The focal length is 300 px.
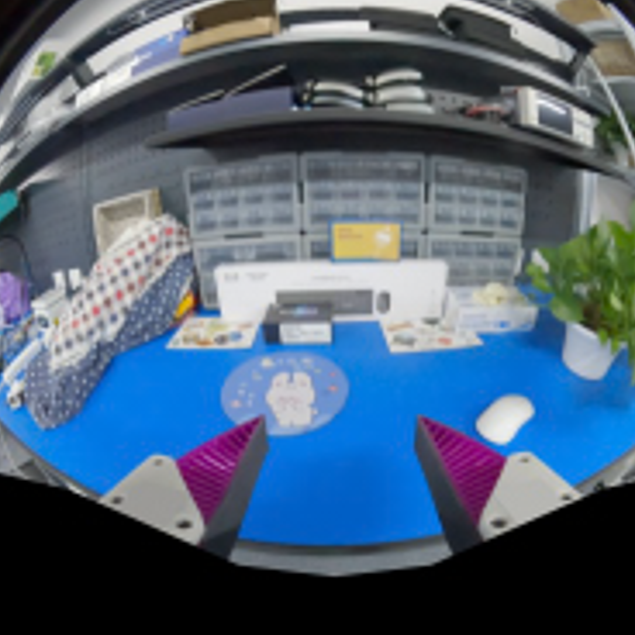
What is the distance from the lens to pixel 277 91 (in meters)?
0.459

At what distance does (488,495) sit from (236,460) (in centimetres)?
9.6

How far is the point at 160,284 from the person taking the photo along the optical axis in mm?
665

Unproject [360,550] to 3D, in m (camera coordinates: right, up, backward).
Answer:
(0.043, -0.261, -0.256)

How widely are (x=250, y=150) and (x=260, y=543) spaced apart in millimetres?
865

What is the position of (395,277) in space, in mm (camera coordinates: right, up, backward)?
(170, 87, -645)

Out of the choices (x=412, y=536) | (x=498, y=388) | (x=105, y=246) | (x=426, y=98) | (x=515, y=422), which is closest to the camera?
(x=412, y=536)

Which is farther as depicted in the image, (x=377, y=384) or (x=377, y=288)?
(x=377, y=288)

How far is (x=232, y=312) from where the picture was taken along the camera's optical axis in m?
0.708

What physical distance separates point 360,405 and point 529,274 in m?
0.391

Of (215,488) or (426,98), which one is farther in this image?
(426,98)

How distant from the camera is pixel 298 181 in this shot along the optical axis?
62.3cm

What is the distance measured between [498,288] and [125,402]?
81.3cm

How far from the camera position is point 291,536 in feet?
0.876

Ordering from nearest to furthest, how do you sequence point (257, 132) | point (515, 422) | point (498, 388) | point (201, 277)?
point (515, 422) < point (498, 388) < point (257, 132) < point (201, 277)

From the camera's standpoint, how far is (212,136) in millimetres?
516

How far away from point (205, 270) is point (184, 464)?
69.5cm

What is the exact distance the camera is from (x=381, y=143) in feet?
2.311

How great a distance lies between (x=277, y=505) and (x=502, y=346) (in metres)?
0.531

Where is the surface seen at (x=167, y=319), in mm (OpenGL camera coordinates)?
(-365, -8, -671)

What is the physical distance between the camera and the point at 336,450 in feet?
1.247

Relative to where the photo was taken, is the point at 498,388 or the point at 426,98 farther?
the point at 426,98

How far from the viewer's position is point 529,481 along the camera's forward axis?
0.071m
